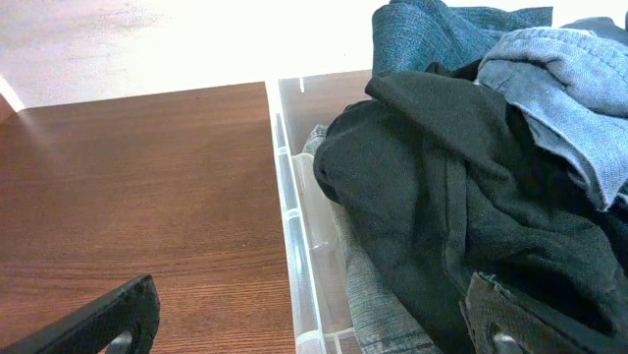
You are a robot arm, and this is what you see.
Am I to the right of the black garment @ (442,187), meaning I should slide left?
no
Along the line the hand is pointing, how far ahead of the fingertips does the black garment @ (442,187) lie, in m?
Still 0.048 meters.
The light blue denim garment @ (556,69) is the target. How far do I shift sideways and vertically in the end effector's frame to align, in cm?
You'd move 10.3 centimeters right and 5.5 centimeters up.
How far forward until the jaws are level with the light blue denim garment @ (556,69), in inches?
It's 2.8 inches.
